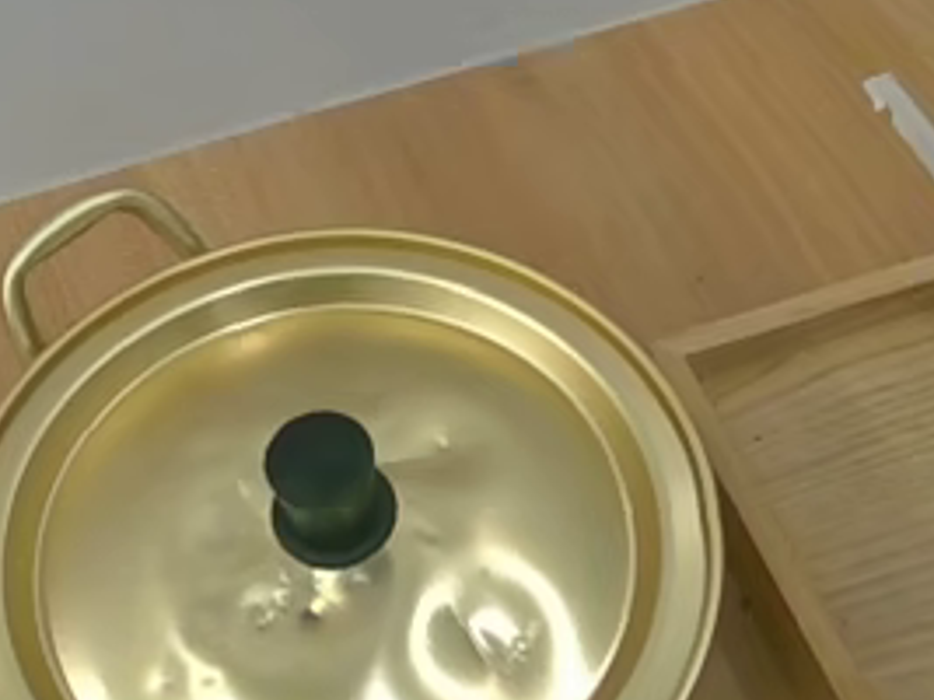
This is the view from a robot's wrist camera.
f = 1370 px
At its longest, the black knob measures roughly 3.4 centimeters.
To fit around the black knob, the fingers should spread 2.3 centimeters.
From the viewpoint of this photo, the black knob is 27.4 centimeters away.
